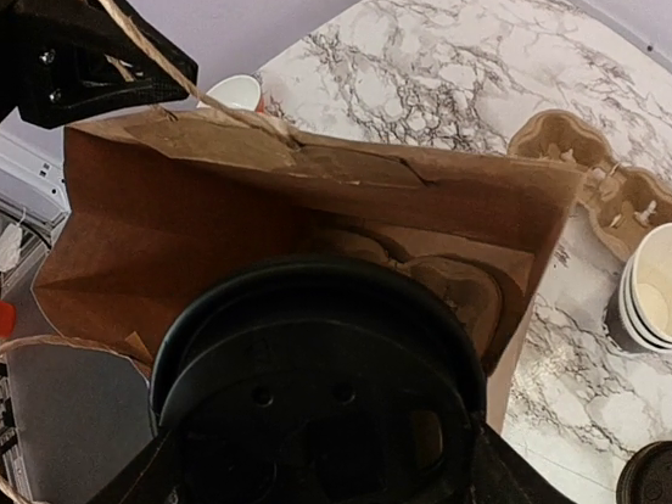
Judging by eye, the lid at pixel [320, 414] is 8 cm from the camera.
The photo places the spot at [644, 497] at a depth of 26 cm.
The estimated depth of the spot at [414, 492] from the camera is 8 cm.
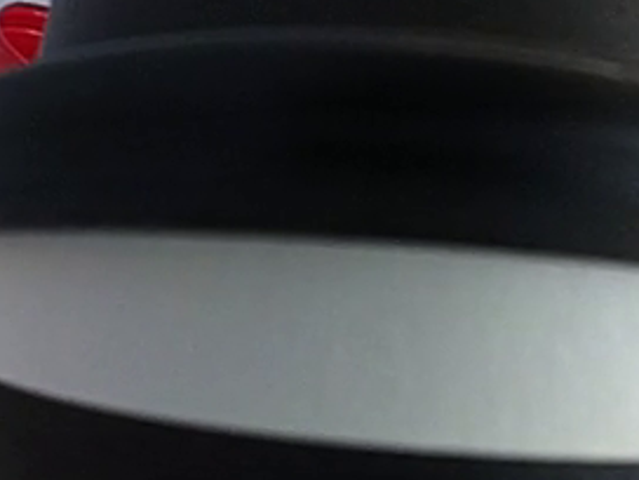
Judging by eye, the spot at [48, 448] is 5 cm from the camera.
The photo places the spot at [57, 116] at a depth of 4 cm.
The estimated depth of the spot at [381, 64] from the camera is 4 cm.
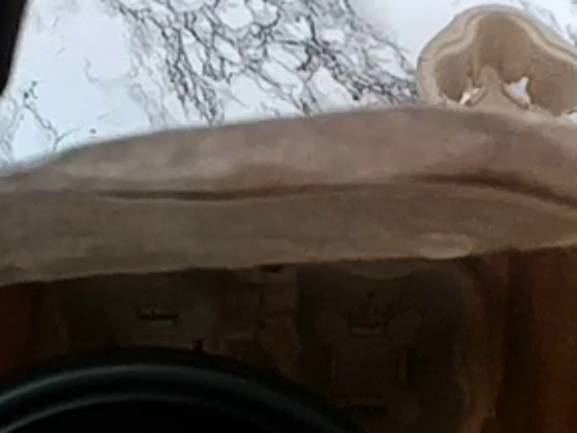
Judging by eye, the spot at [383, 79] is 45 cm from the camera.
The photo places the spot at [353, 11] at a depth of 47 cm.
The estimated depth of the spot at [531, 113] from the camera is 44 cm.
